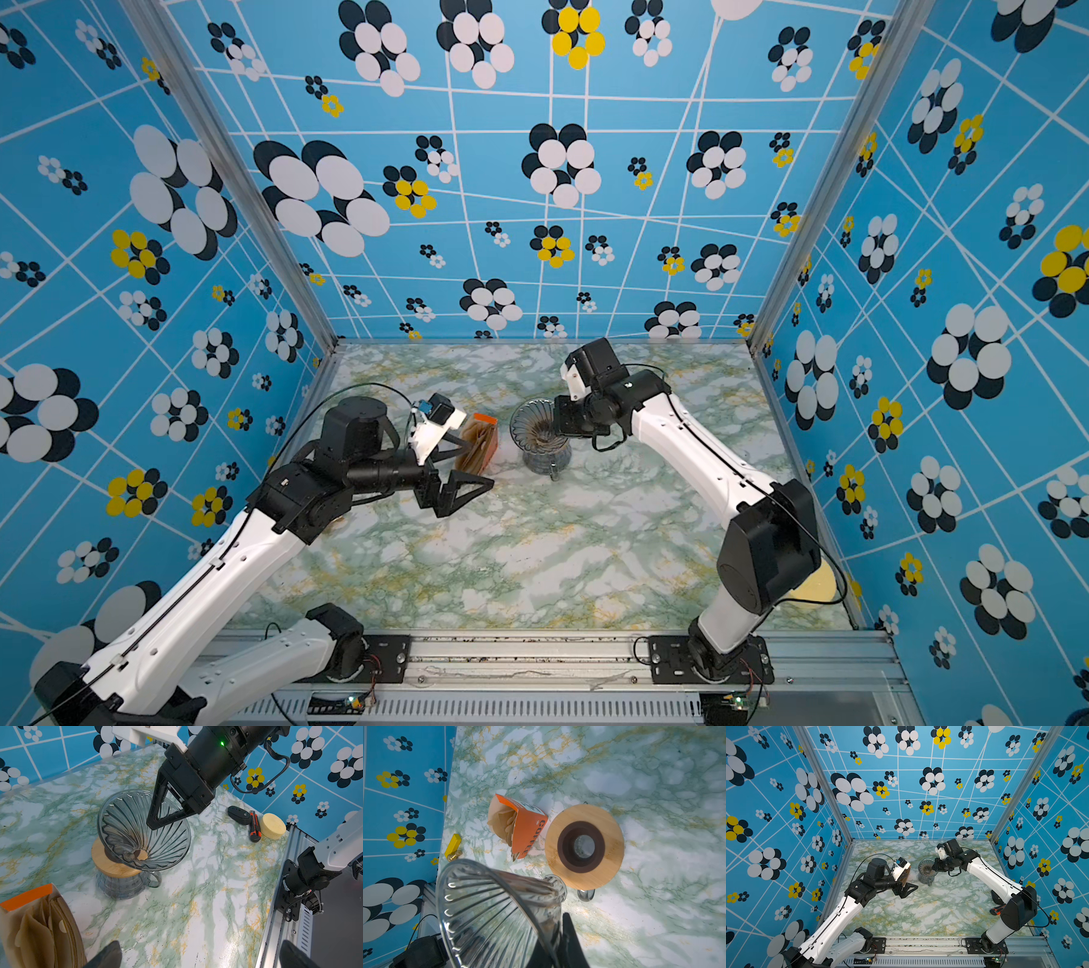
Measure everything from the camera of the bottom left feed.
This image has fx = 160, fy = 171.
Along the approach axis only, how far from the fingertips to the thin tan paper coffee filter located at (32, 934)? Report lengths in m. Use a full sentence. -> The approach-axis offset between the TCP and the thin tan paper coffee filter located at (32, 934) is 0.087 meters.
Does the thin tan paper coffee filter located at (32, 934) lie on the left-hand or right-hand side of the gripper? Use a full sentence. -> With the gripper as reference, the thin tan paper coffee filter located at (32, 934) sits to the left.
